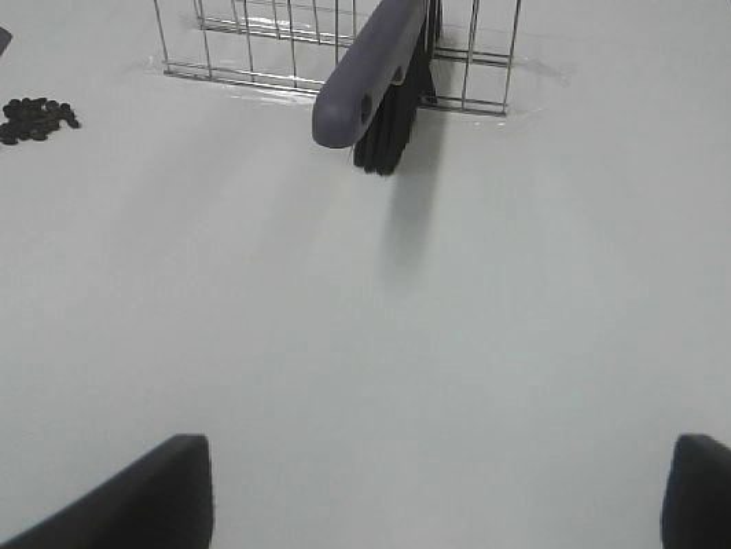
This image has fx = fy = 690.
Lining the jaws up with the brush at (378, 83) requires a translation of 2.9 centimeters to the left and 5.1 centimeters up.
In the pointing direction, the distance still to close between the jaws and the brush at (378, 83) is 31.2 centimeters.
